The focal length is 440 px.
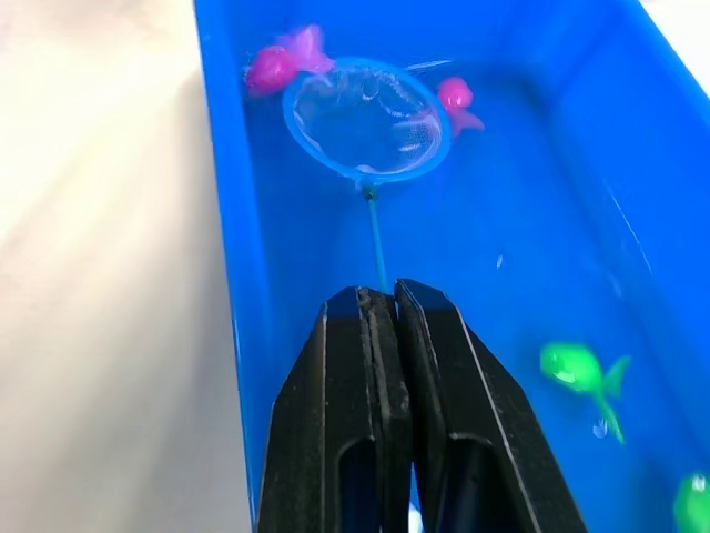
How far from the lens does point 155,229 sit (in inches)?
7.99

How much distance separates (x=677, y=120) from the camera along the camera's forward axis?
0.604 feet

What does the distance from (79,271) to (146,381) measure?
6.0cm

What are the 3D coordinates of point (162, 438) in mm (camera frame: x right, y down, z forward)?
(-74, 67, 165)

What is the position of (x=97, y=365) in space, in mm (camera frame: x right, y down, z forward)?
(-104, 41, 173)

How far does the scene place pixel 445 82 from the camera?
0.229 meters

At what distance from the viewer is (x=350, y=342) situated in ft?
0.223

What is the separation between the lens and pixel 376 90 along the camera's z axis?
0.630 ft

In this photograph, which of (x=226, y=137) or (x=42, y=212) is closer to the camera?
(x=226, y=137)

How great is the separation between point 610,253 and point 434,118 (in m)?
0.110

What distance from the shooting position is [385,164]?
18.7 centimetres

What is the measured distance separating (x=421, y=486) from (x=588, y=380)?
133mm

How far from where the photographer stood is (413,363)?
0.223ft

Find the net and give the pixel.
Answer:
(364, 120)

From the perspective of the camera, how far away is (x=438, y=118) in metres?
0.186

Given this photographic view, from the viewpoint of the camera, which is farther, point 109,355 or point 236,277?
point 109,355

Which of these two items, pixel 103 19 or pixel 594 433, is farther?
pixel 103 19

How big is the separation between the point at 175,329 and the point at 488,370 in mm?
155
